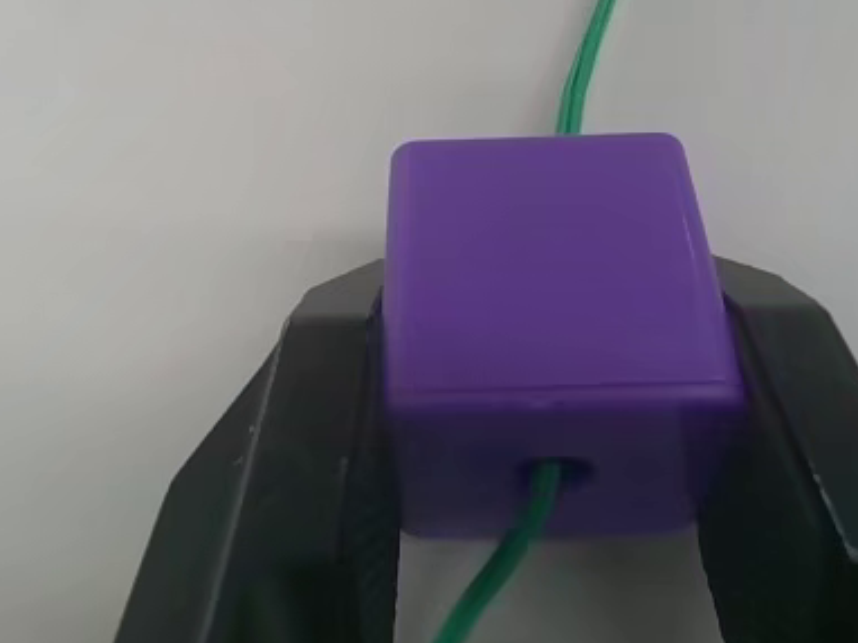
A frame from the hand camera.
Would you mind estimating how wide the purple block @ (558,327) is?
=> 1.1 inches
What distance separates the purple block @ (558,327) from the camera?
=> 2.8 inches
